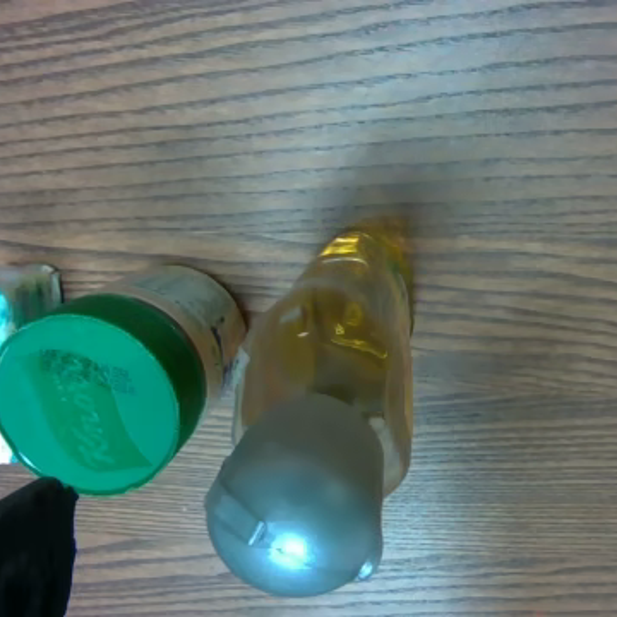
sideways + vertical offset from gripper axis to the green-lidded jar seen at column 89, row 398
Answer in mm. left by 90; down by 31
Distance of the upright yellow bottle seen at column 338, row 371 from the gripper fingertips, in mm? 33
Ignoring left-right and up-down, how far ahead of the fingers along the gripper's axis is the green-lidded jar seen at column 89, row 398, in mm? 79
